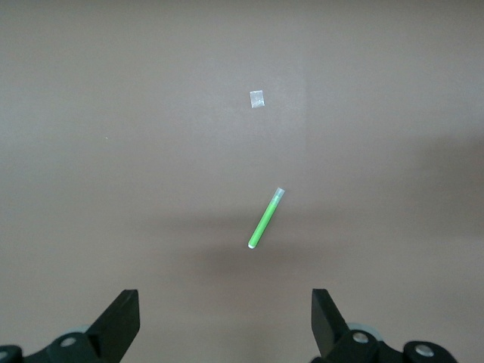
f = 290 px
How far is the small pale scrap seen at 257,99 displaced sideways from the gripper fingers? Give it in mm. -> right 34 mm
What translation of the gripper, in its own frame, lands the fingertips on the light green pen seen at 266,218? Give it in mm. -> right 52 mm, down 37 mm, forward 399 mm
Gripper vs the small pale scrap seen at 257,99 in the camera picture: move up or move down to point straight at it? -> up
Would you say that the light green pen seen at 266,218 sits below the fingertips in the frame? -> no
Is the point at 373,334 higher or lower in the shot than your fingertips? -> lower
